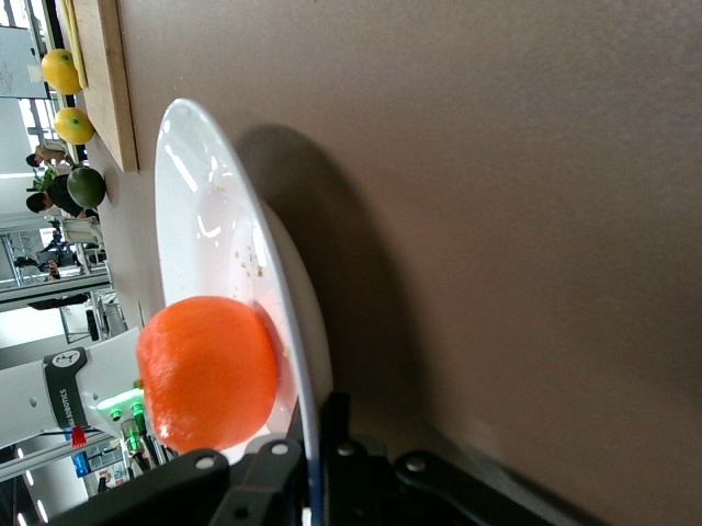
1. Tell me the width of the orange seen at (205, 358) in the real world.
That'd be about 5.5 centimetres.
